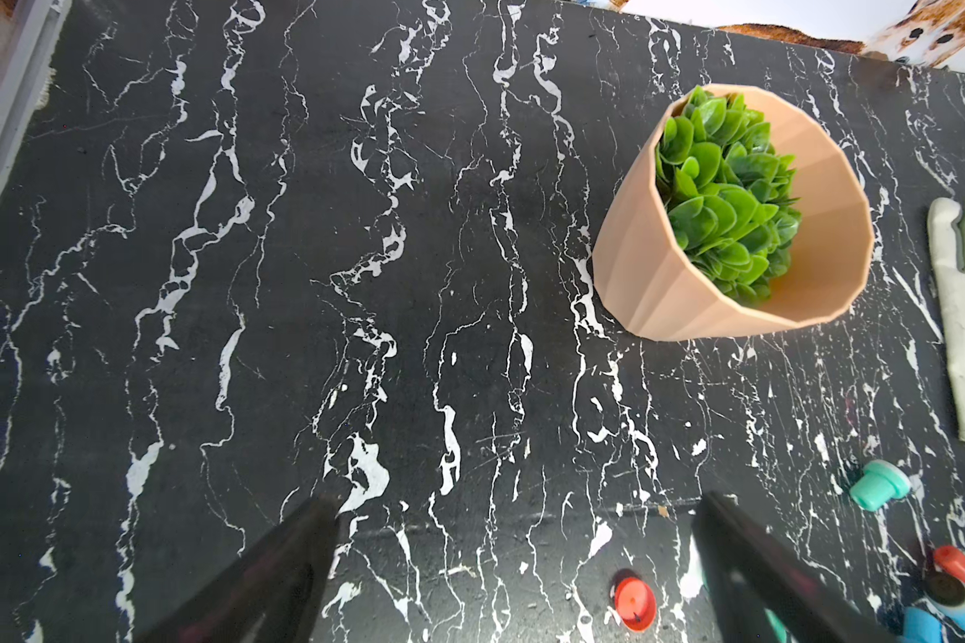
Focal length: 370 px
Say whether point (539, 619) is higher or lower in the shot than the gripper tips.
Lower.

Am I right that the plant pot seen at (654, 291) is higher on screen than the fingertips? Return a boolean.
True.

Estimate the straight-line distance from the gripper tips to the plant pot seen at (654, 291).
0.149 m.

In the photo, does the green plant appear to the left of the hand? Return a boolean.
False

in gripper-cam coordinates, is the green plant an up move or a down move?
Up.

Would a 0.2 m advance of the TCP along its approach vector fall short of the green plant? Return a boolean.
False

